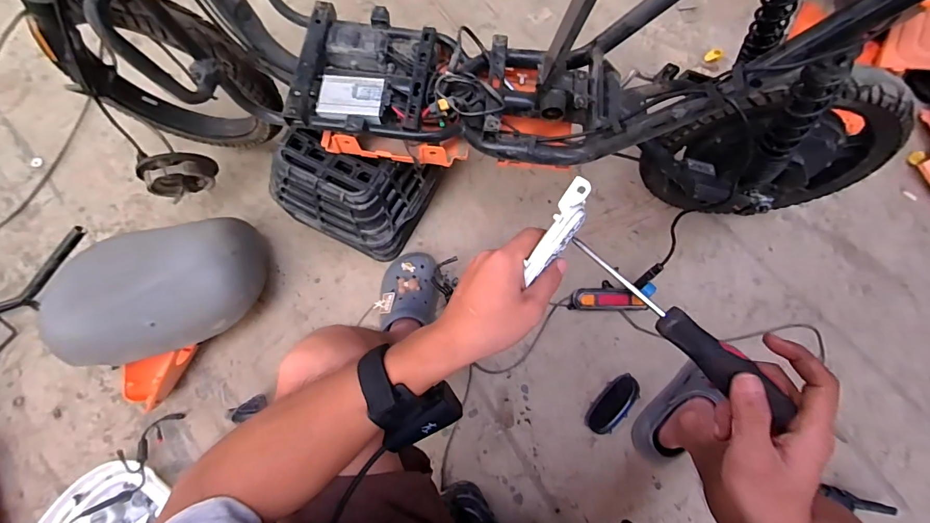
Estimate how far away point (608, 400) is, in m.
0.81
